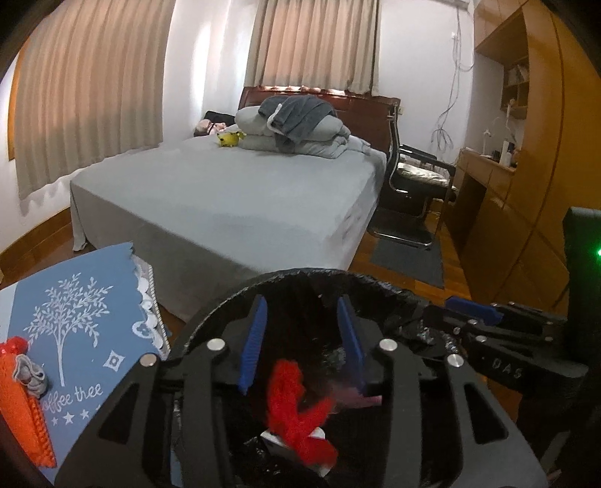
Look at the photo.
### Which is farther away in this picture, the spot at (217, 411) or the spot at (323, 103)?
Looks like the spot at (323, 103).

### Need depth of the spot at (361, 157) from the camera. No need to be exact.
Its depth is about 155 cm.

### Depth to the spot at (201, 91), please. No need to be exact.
Depth: 222 cm.

